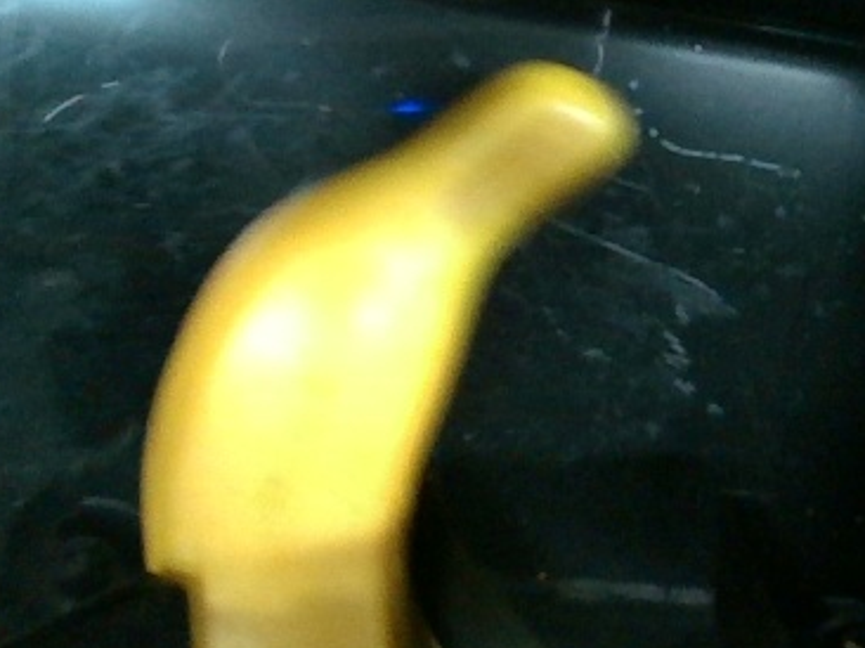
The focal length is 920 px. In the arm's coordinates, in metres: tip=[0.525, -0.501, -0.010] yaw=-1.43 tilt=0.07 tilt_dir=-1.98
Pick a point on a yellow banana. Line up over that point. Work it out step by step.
Yellow banana: at (322, 341)
Going straight down, the gripper lands at: (448, 543)
Offset right in the picture ≈ -0.015 m
Offset up in the picture ≈ 0.048 m
Picture right, in the arm's axes = (cos(yaw), sin(yaw)) = (cos(-1.43), sin(-1.43)) = (0.140, -0.990)
Picture up, in the arm's axes = (-sin(yaw), cos(yaw)) = (0.990, 0.140)
Move = offset right · picture right + offset up · picture up = -0.015 · (0.140, -0.990) + 0.048 · (0.990, 0.140) = (0.045, 0.022) m
Target = tip + move = (0.525, -0.501) + (0.045, 0.022) = (0.570, -0.479) m
Distance to move = √(0.045² + 0.022²) = 0.050 m
Already lined up (within 0.02 m)? 0.050 ≥ 0.02, so no
